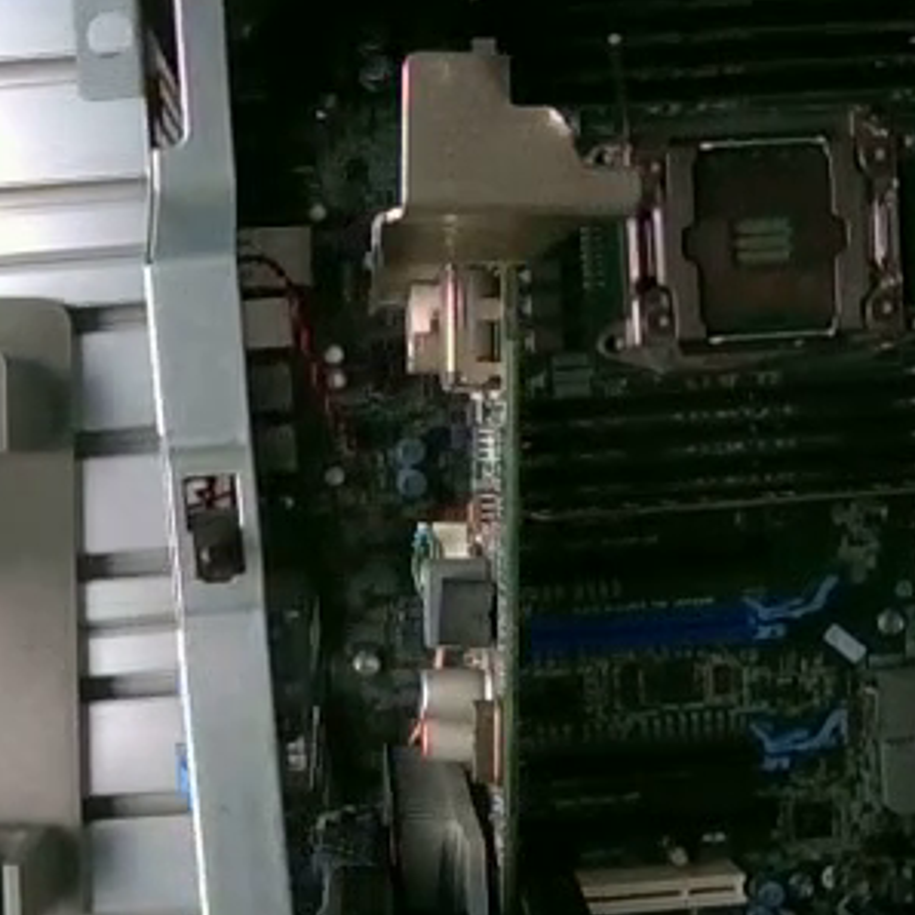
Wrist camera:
The CPU socket @ <763, 234> has a width of 84 millimetres.
Relative to the camera, the CPU socket @ <763, 234> sits at a depth of 368 millimetres.
As the crow flies, the CPU socket @ <763, 234> to the motherboard @ <858, 419> is 64 millimetres.
